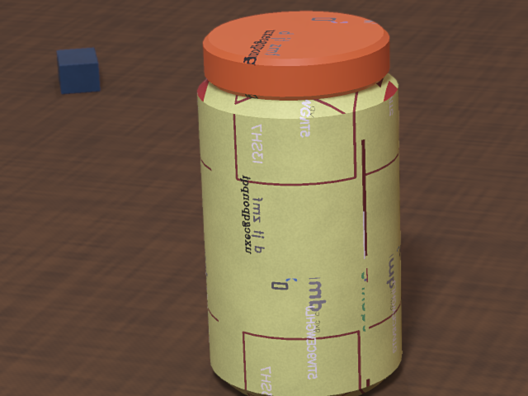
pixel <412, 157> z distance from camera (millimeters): 1013
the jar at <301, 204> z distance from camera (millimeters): 725
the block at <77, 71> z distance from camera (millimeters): 1130
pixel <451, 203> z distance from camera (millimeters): 951
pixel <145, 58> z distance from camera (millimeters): 1193
